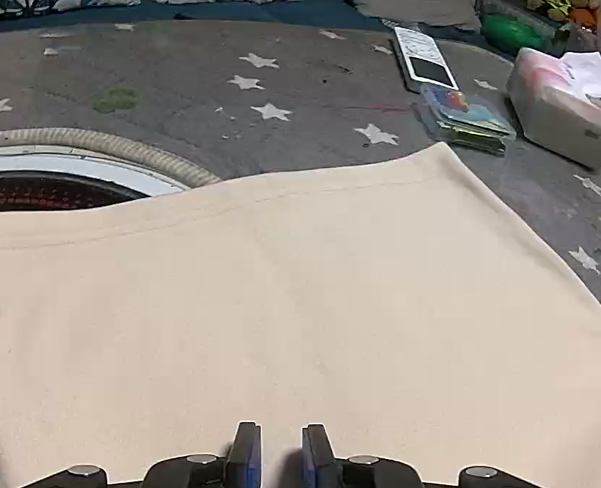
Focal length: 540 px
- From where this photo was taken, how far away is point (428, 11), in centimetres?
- It's about 202.5 cm away.
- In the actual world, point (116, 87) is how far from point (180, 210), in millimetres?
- Roughly 143 mm.
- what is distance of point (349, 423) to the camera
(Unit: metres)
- 0.175 m, roughly.
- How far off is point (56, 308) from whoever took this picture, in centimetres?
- It's about 18.4 cm away.
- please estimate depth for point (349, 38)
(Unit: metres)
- I'd say 0.522 m.
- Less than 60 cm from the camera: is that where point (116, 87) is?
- yes
